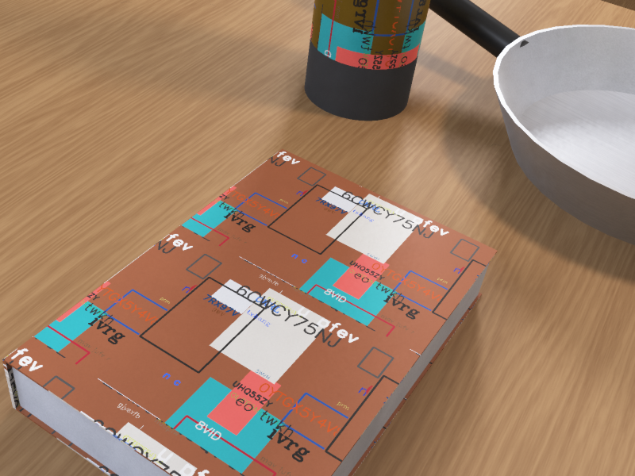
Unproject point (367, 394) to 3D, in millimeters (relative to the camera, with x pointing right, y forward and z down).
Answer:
(20, 323, 64)

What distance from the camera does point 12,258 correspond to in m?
0.404

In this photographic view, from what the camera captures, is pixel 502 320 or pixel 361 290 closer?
pixel 361 290

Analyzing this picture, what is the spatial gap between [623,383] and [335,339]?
15.2 cm

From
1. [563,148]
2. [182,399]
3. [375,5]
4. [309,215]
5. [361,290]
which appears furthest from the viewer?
[563,148]

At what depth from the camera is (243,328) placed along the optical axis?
34.2 centimetres

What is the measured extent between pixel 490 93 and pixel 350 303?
293mm

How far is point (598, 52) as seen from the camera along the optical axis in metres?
0.602

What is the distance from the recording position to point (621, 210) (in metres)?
0.446

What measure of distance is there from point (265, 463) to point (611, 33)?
0.460 m

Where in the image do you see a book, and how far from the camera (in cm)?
(255, 333), 34.1 cm

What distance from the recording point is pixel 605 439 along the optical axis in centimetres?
36.0

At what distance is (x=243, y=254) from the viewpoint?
37.8 cm

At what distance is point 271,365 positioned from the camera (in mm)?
329

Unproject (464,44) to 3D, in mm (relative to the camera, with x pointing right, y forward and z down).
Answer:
(122, 649, -160)

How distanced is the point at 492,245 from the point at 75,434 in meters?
0.254

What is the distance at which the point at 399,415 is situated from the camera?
35.7 cm

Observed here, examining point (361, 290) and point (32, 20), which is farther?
point (32, 20)
